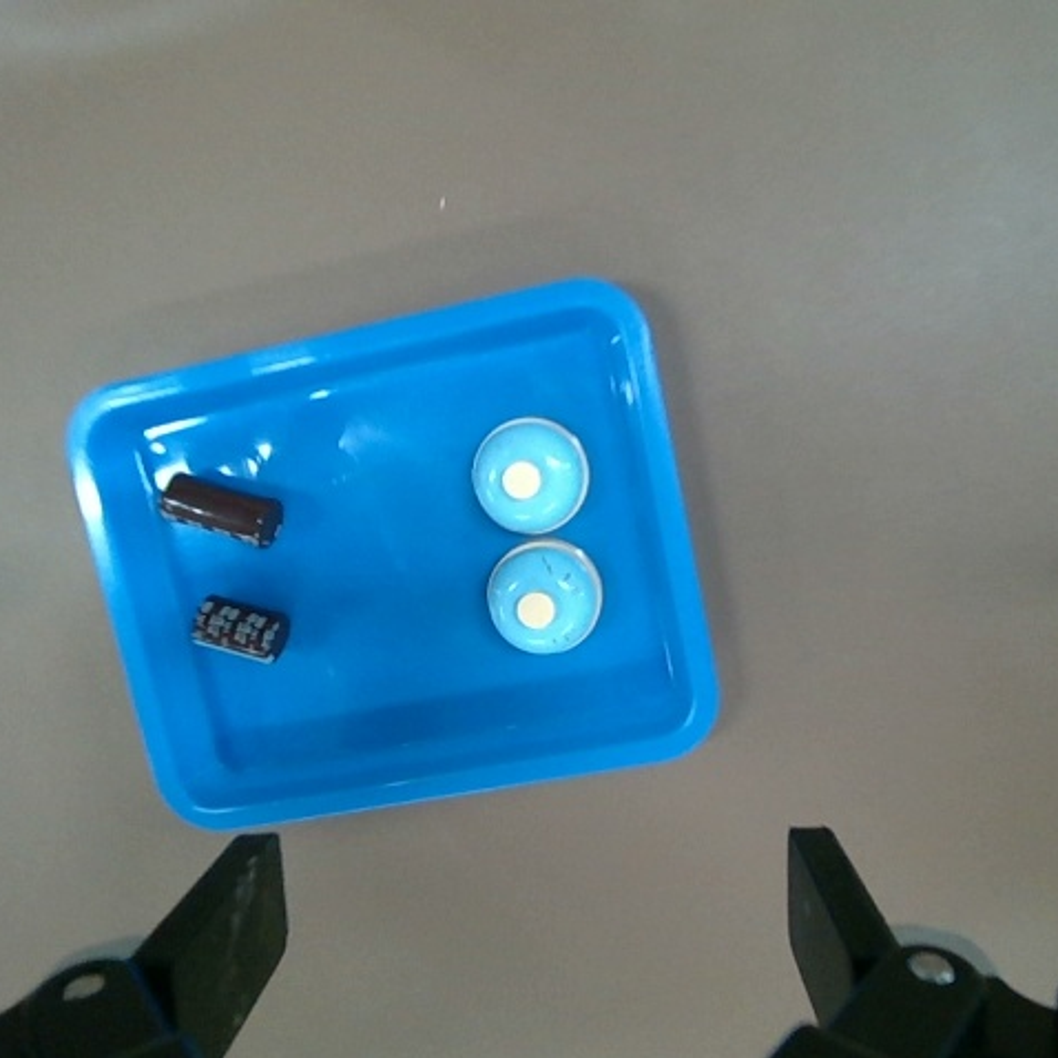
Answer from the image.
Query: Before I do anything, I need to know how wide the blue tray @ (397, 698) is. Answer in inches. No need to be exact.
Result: 13 in wide.
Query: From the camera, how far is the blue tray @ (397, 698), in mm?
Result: It's about 508 mm away.
